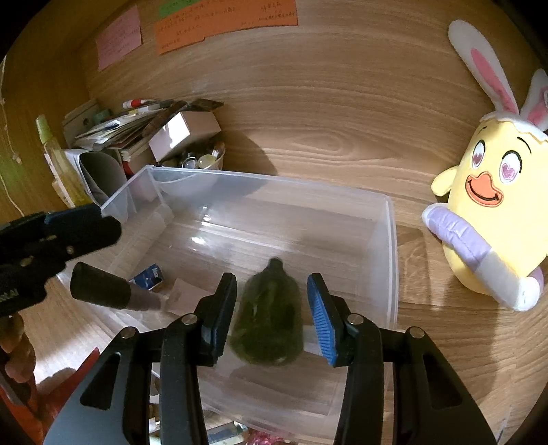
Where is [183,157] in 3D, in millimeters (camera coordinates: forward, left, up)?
(246, 112, 90)

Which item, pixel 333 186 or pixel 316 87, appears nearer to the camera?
pixel 333 186

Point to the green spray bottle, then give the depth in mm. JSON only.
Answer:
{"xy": [269, 320], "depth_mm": 115}

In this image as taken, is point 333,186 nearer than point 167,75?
Yes

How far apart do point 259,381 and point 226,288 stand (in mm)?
87

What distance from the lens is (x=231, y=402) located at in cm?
11.3

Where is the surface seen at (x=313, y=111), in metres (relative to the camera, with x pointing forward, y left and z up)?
(0.218, -0.050, 0.135)

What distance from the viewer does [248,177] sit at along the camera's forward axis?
173mm

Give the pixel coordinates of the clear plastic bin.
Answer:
(390, 239)

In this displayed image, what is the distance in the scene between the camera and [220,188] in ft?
0.637

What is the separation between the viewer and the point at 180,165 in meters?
0.243

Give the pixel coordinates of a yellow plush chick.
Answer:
(493,219)

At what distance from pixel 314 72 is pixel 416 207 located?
212 mm

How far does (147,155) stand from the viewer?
0.245m

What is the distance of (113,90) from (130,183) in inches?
10.58

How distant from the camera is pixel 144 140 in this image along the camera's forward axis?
23.1 cm

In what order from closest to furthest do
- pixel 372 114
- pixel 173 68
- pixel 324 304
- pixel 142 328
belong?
pixel 324 304, pixel 142 328, pixel 372 114, pixel 173 68

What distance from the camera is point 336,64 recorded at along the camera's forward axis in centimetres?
16.8

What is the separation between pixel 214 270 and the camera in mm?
197

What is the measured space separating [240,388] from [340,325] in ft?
0.349
